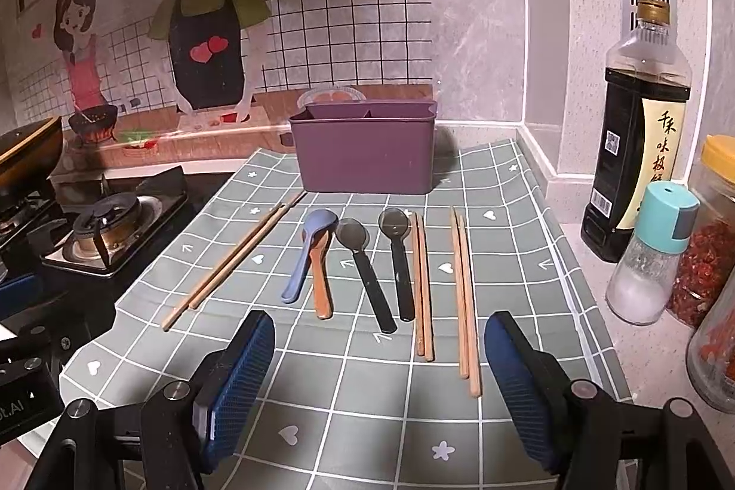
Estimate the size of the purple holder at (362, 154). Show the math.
Real size: about 18.0 cm
Edge pixels: (294, 145), (434, 145)
Size in pixels = 434 - 294 = 140 px
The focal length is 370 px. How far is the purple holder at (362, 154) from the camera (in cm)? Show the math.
Depth = focal length * real size / size in pixels = 370 * 18.0 / 140 = 47.6 cm
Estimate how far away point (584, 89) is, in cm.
33.2
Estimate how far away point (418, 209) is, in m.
0.447
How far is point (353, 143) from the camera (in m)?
0.452
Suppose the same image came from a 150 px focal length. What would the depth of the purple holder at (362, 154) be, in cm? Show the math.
Depth = focal length * real size / size in pixels = 150 * 18.0 / 140 = 19.3 cm
